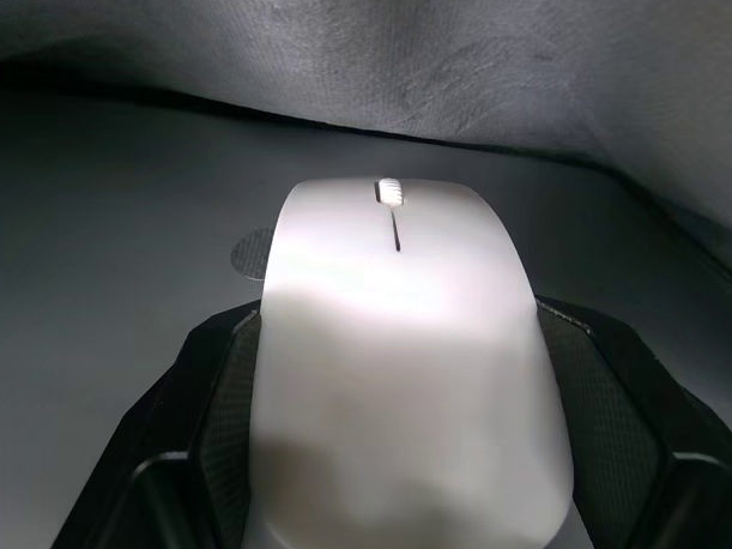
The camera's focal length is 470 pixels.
Pixel (346, 246) is how far from the camera (inches)?
4 inches.
Let me check the distance from pixel (194, 388) to pixel (564, 474). I need it in inches.
2 inches.
What is the distance between the camera and pixel (564, 474) (inches)?
3 inches.
Estimate the camera's range to pixel (291, 519). I need it in inches.
3 inches.
